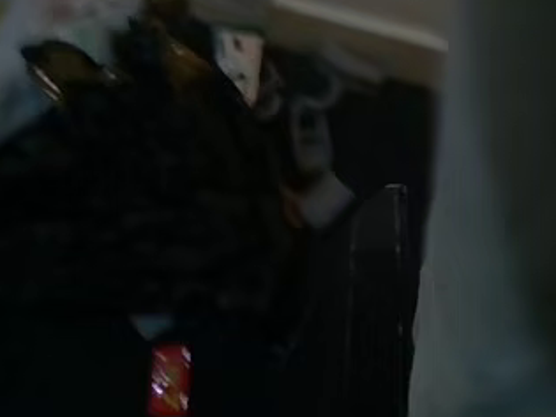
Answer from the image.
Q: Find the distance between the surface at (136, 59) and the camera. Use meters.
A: 0.679 m
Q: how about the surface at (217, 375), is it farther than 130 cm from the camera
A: no
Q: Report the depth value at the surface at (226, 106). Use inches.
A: 26.0 in
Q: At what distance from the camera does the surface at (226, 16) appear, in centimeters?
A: 74.1 cm
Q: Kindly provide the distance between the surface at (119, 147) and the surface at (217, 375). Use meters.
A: 0.220 m
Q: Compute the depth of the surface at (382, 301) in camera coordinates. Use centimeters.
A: 7.6 cm
